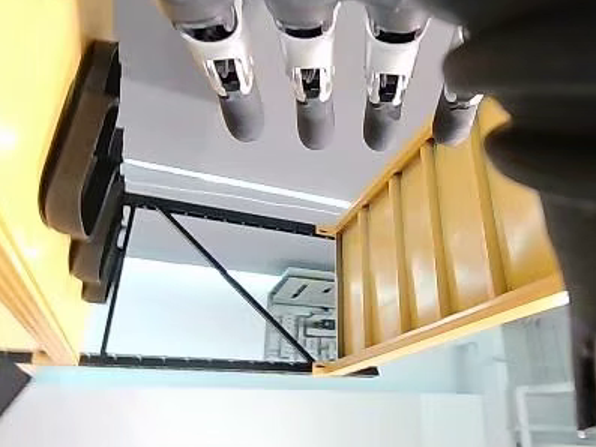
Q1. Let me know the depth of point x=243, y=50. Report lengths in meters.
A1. 0.138

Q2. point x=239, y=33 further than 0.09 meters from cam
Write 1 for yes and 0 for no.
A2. 1

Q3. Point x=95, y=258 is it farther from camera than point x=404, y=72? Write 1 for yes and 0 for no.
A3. 1

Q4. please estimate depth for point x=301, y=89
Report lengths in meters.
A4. 0.155

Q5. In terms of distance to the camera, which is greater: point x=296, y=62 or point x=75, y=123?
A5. point x=75, y=123

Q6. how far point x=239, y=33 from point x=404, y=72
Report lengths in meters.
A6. 0.051

